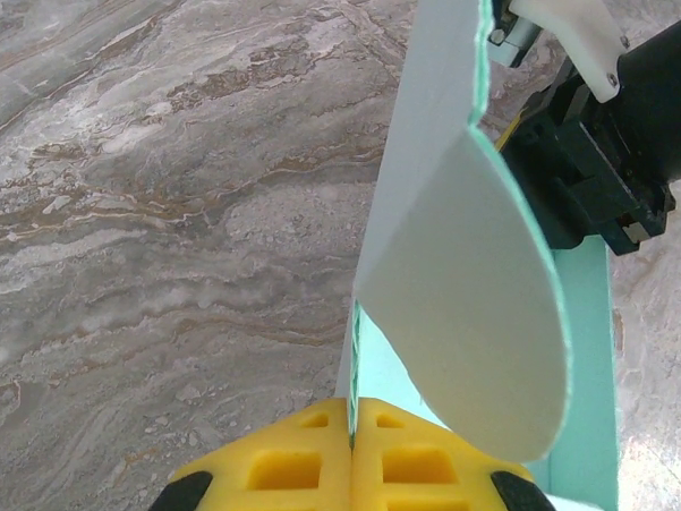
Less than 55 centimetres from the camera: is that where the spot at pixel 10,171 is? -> Yes.
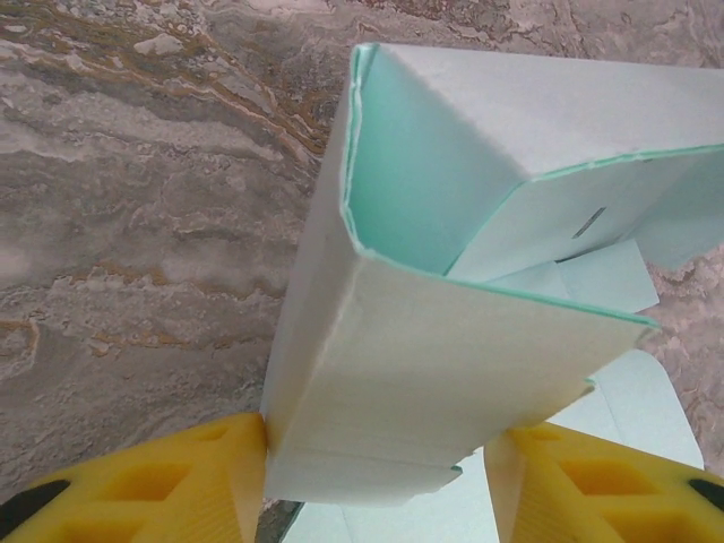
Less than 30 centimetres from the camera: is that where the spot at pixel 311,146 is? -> Yes.
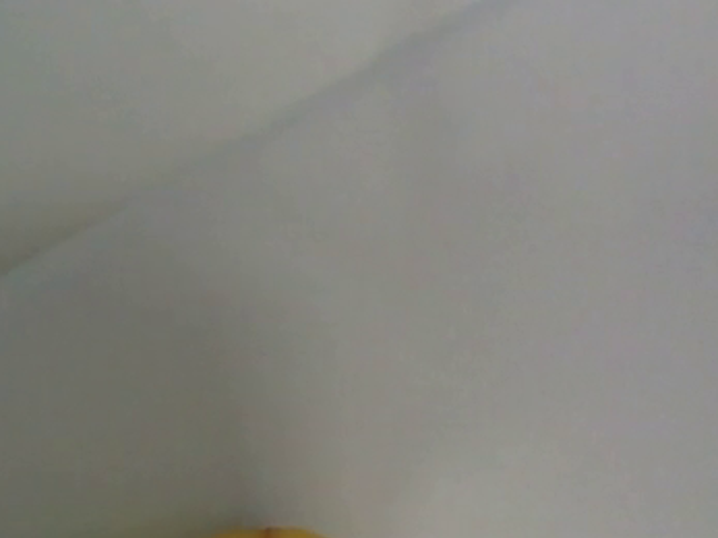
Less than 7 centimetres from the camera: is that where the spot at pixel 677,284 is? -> No.
